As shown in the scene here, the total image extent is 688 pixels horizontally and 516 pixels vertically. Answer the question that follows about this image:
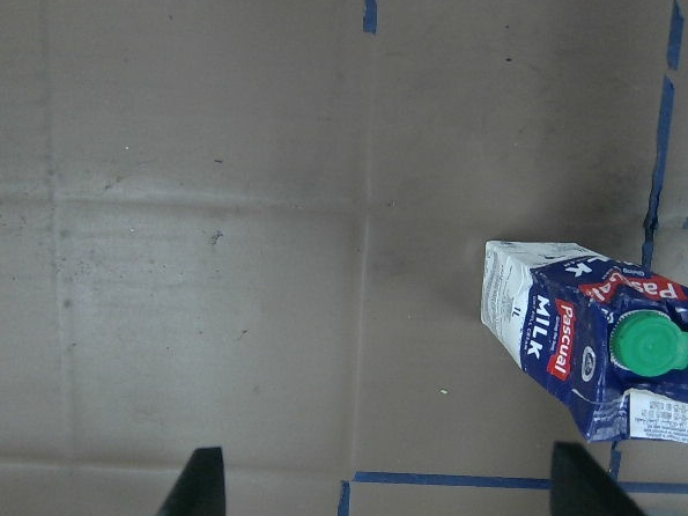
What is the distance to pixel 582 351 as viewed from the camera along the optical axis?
273 millimetres

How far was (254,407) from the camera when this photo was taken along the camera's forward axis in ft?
1.50

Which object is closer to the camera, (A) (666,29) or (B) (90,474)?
(A) (666,29)

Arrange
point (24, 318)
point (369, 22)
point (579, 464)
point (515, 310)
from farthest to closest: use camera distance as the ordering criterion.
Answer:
point (24, 318)
point (369, 22)
point (515, 310)
point (579, 464)

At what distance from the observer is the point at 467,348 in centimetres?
44.9

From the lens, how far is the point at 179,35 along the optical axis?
16.12 inches

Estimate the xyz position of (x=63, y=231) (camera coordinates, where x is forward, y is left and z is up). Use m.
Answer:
(0.434, 0.227, 0.021)

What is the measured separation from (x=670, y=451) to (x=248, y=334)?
0.38 meters

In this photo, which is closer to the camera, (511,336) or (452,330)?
(511,336)

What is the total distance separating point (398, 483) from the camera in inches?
18.48

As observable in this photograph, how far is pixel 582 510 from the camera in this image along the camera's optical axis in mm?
125

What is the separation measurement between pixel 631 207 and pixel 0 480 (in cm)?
58.6

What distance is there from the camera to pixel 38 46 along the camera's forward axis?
0.41 m

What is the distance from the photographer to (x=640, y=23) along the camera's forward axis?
40.8 centimetres

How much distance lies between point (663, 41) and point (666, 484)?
0.37 meters

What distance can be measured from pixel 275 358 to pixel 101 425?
0.537ft

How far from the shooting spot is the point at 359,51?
16.19 inches

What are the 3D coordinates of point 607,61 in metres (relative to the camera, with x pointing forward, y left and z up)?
(0.412, -0.202, 0.150)

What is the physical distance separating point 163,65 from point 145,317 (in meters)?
0.20

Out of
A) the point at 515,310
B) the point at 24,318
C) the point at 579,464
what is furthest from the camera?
the point at 24,318

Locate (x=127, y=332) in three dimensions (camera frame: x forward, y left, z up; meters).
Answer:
(0.447, 0.180, -0.062)

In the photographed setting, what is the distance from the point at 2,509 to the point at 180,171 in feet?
1.13
